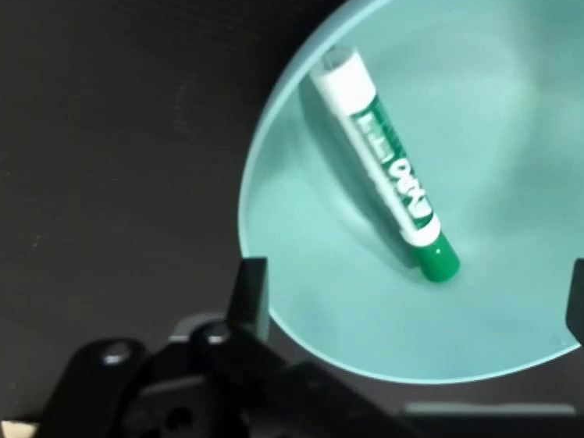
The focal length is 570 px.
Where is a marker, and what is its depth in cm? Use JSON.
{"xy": [384, 160], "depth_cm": 21.7}
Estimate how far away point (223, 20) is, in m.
0.207
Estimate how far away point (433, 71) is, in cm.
22.7
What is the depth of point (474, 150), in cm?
25.2
